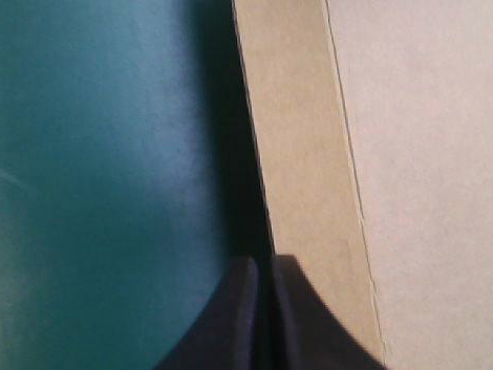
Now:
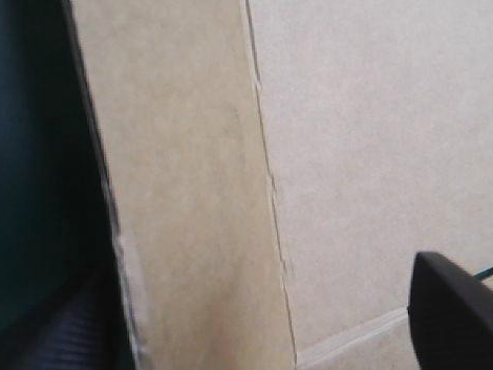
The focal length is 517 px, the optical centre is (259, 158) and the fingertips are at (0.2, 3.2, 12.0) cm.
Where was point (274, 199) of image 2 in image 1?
[375, 298]
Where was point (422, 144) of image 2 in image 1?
out of view
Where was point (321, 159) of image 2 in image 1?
[410, 271]
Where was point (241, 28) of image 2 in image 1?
[350, 188]
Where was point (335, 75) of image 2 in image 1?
[418, 212]
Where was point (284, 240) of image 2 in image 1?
[384, 327]
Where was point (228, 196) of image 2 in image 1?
[340, 295]
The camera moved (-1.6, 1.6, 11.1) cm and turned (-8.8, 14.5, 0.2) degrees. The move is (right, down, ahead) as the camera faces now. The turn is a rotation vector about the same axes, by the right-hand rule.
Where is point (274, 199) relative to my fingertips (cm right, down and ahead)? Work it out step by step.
Match in image 1: (375, 298)
Lens distortion: small
With the camera's turn undone = (375, 298) rotated by (8.8, -14.5, -0.2) degrees = (241, 213)
Disparity in x = 241 - 274 = -33 px
Pixels from centre = 241 - 259 = -18 px
Depth = (focal length * move right - pixels from centre * move ahead) / disparity = (517 * (-1.6) - (-18) * 11.1) / (-33) = (-827.2 - (-199.8)) / (-33) = -627.4 / (-33) = 19.0 cm
Right of the camera = (x - centre x) * depth / focal length = (274 - 259) * 19.0 / 517 = 0.6 cm
Down from the camera = (y - centre y) * depth / focal length = (199 - 158) * 19.0 / 517 = 1.5 cm
Offset = (right, down, depth) - fingertips = (0.6, 1.5, 19.0) - (0.2, 3.2, 12.0) = (0.4, -1.7, 7.0) cm
Between the fingers? no
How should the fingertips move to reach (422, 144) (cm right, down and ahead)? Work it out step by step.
Match in image 1: out of view, so can't triangulate
Depth: about 22.9 cm
Right of the camera = (x - centre x) * depth / focal length = (422 - 259) * 22.9 / 517 = 7.2 cm
Down from the camera = (y - centre y) * depth / focal length = (144 - 158) * 22.9 / 517 = -0.6 cm
Offset = (right, down, depth) - fingertips = (7.2, -0.6, 22.9) - (0.2, 3.2, 12.0) = (7.0, -3.8, 10.9) cm
Between the fingers? no
